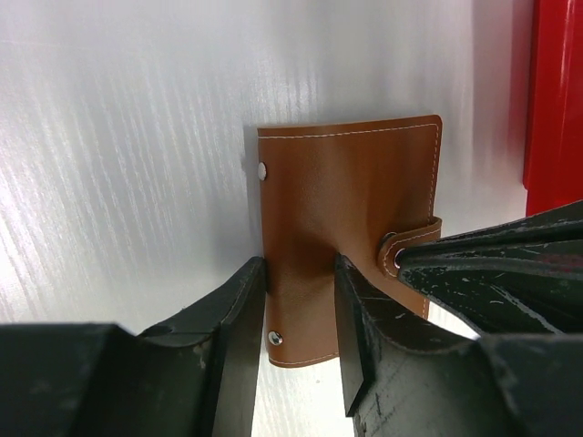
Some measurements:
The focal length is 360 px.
Operator: Estimate the left/right move needed to align the gripper with the small brown leather-like folding wallet at (x=349, y=188). Report lengths in metres.
Robot: right 0.020
Operator: what is distance of the small brown leather-like folding wallet at (x=349, y=188) to the camera
Report lengths in metres. Just the number.
Robot: 0.139
